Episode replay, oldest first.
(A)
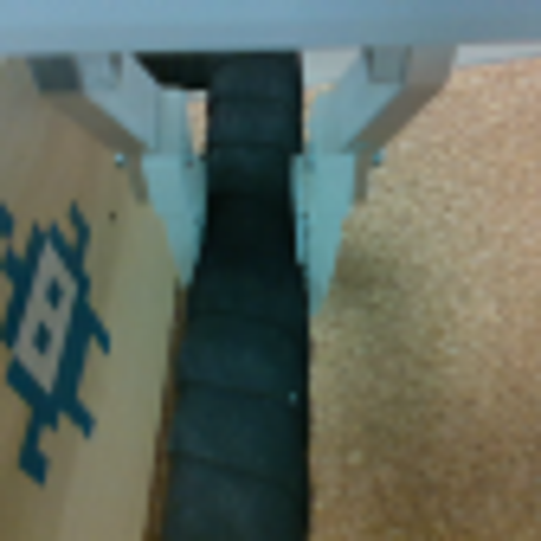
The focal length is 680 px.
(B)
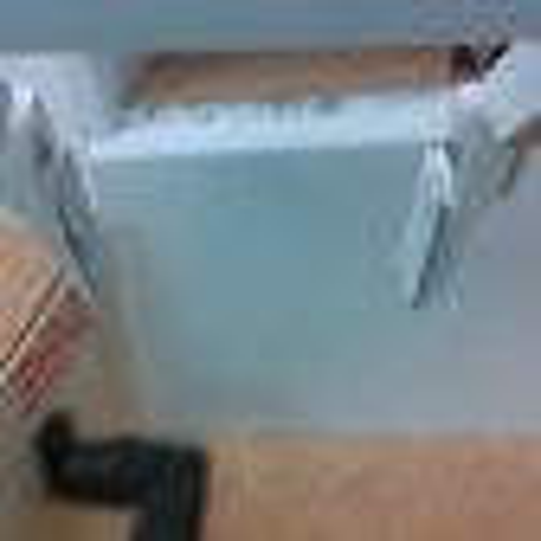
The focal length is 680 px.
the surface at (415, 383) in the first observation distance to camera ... 0.307 m
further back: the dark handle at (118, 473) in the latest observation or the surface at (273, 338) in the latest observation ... the surface at (273, 338) in the latest observation
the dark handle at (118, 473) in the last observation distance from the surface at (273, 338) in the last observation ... 0.179 m
